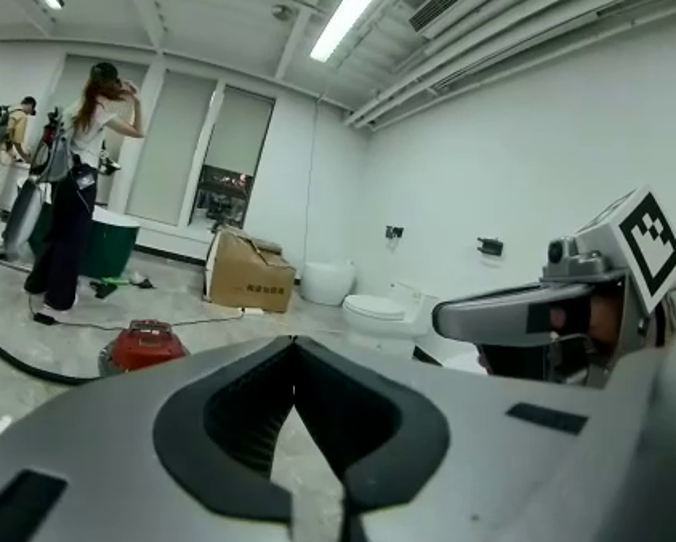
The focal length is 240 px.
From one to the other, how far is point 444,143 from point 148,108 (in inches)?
147.30

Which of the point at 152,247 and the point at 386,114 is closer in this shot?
the point at 152,247

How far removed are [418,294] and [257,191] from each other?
2.402m

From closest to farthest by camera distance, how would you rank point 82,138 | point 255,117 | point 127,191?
point 82,138 → point 127,191 → point 255,117

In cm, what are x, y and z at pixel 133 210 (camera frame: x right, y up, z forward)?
(-275.3, 71.9, 247.9)

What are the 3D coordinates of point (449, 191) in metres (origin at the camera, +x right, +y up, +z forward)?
(1.059, 0.698, 2.133)

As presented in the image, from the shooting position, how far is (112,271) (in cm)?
157.6

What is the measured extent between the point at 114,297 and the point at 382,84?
12.129 ft

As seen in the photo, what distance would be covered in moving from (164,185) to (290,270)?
2198 millimetres

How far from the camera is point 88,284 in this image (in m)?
1.337

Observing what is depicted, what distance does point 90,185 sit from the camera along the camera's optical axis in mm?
830

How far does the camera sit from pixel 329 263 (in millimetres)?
3100

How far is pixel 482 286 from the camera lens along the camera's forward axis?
5.841 ft

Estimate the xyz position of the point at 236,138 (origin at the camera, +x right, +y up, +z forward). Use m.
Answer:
(-1.394, 1.840, 2.828)

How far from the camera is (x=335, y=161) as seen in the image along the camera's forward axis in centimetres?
333.4

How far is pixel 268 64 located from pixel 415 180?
8.126 feet

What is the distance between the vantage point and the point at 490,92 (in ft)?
5.507

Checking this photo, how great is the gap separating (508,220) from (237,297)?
228.5 cm

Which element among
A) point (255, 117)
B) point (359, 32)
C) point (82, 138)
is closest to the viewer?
point (82, 138)

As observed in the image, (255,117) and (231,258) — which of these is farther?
(255,117)

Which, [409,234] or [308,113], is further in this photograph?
[308,113]

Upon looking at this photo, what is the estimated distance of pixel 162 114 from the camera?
7.513 ft

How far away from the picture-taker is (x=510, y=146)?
62.74 inches
